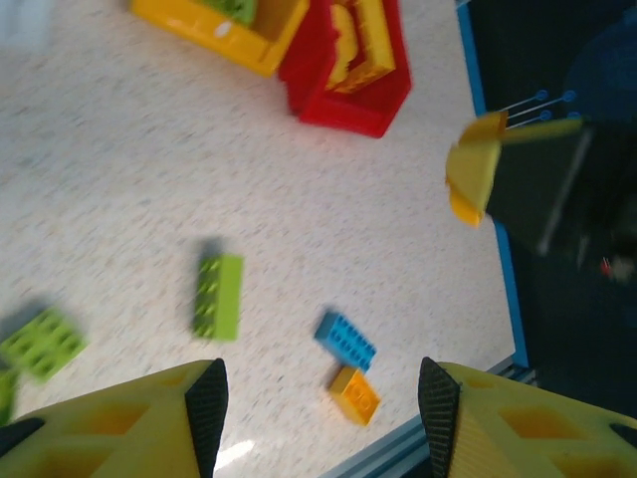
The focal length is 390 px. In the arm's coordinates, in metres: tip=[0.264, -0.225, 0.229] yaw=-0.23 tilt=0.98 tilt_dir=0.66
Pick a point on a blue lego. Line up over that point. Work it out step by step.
Blue lego: at (345, 342)
Where the gripper would land: (95, 346)
Gap right in the picture ~ 0.208 m
Gap up in the picture ~ 0.002 m
Picture right, in the arm's axes = (cos(yaw), sin(yaw)) = (cos(-0.23), sin(-0.23)) = (0.974, -0.228)
Picture up, in the arm's axes = (-sin(yaw), cos(yaw)) = (0.228, 0.974)
Move = gap right * picture right + gap up * picture up = 0.208 * (0.974, -0.228) + 0.002 * (0.228, 0.974) = (0.203, -0.045) m
New position = tip + move = (0.264, -0.225) + (0.203, -0.045) = (0.467, -0.270) m
Length of the move = sqrt(0.203**2 + (-0.045)**2) = 0.208 m
Lined up before the move (within 0.02 m)? 0.208 >= 0.02, so no
